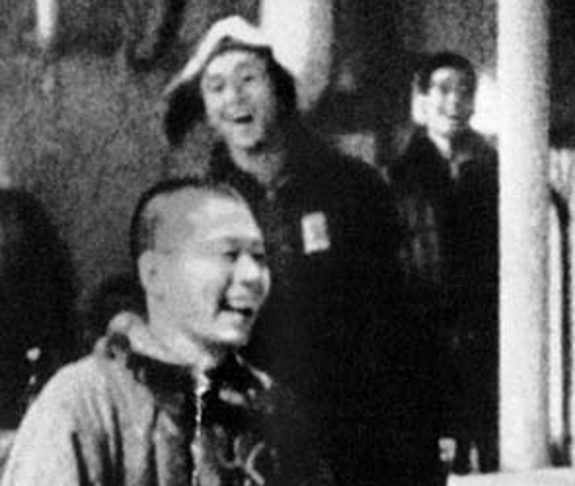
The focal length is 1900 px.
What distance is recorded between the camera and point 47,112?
3488 mm

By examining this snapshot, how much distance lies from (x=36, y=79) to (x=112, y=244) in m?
0.34

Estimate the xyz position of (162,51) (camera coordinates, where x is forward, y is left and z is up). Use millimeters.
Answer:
(3617, 235, 359)

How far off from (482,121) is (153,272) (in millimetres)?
765

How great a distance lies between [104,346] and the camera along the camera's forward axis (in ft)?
11.7

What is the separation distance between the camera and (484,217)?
391 cm

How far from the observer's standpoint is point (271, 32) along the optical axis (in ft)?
12.2

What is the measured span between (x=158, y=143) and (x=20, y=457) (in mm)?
644

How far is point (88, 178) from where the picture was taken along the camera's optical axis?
3.54m

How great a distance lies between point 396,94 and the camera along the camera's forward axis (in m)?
3.86

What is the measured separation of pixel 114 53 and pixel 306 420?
829mm

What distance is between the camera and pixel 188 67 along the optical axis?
3642 mm

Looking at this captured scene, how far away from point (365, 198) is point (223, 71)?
41 centimetres

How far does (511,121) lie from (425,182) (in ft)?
0.70

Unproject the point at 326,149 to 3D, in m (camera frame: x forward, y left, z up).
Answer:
(3.81, -0.08, 0.19)

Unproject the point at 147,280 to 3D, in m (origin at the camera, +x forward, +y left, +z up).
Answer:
(3.62, 0.27, -0.07)

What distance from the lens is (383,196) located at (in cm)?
388

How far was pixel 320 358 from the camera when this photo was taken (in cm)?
383
